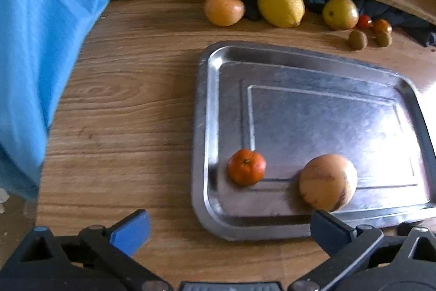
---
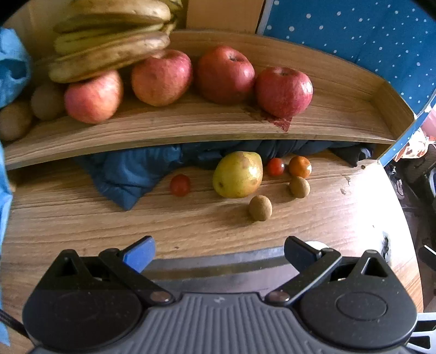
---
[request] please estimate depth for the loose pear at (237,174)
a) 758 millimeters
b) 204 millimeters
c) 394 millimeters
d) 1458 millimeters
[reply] b) 204 millimeters
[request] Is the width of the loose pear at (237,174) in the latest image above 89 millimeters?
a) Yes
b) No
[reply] b) No
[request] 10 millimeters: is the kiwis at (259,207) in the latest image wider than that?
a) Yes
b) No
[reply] a) Yes
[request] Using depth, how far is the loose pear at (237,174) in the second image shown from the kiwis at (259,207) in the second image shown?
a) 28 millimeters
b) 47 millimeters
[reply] b) 47 millimeters
